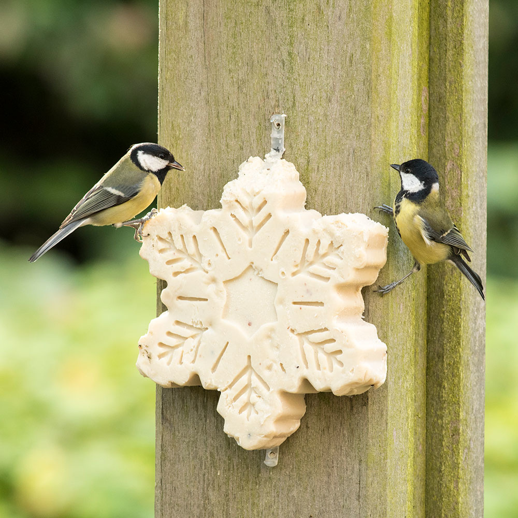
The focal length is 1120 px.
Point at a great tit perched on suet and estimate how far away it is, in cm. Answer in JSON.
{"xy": [119, 191], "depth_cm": 89.1}
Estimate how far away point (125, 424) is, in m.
1.066
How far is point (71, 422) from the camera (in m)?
1.047
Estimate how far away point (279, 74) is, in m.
0.668
